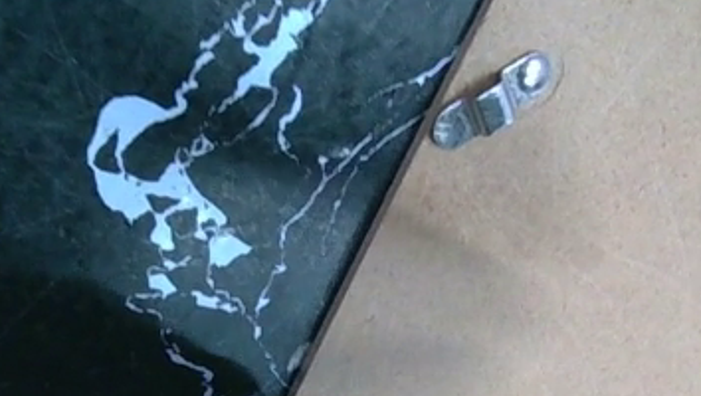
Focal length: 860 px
Give the depth of the spot at <94, 210> relative to the camera. [cm]

approx. 12.0 centimetres

If I drew a straight line from the spot at <117, 187> to the spot at <224, 323>, how long would it be? [cm]

approx. 3.0 centimetres

Estimate the camera's range to the spot at <224, 323>. [cm]

approx. 13.9 centimetres

The spot at <181, 131> is how far from the camera? [cm]

approx. 12.1 centimetres

